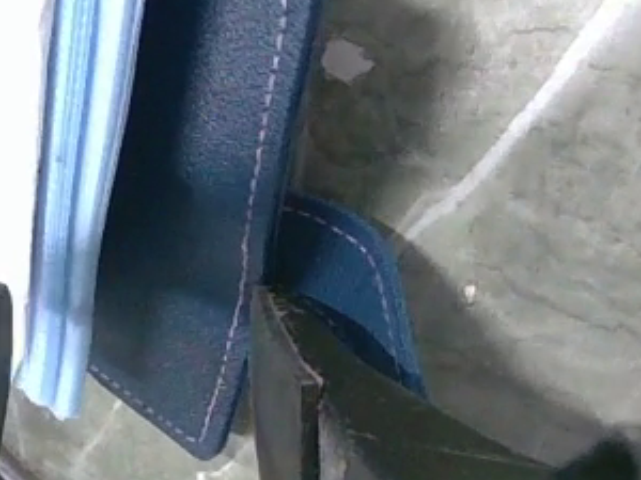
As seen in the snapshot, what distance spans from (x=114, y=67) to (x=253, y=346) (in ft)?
0.149

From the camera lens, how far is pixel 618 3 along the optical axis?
0.114 metres

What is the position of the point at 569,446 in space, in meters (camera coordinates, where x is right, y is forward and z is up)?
(0.033, 0.136, -0.028)

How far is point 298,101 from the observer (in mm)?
133

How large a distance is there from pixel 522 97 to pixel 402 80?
0.058 ft

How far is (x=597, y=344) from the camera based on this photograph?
129 mm

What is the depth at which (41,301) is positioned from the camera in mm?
149

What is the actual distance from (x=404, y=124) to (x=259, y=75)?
0.022m

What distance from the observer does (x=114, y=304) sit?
0.546ft

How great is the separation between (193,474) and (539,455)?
0.259 ft

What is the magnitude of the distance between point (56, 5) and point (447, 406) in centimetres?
8.4

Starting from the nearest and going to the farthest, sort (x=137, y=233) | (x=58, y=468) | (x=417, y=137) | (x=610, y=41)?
(x=610, y=41)
(x=417, y=137)
(x=137, y=233)
(x=58, y=468)

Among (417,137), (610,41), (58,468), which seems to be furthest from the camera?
(58,468)

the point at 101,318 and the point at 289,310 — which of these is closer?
the point at 289,310

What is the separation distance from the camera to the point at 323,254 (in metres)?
0.144

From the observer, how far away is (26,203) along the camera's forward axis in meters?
0.142

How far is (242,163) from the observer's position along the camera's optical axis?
14.0 centimetres

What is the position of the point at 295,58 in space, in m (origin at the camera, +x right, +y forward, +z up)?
(-0.004, 0.129, 0.025)

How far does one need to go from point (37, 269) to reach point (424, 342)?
0.062 metres

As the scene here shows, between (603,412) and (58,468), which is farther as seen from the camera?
(58,468)

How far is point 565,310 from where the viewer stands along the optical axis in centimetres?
13.0

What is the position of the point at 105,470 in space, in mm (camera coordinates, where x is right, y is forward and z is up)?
(-50, 213, -54)

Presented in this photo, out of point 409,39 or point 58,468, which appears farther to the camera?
point 58,468
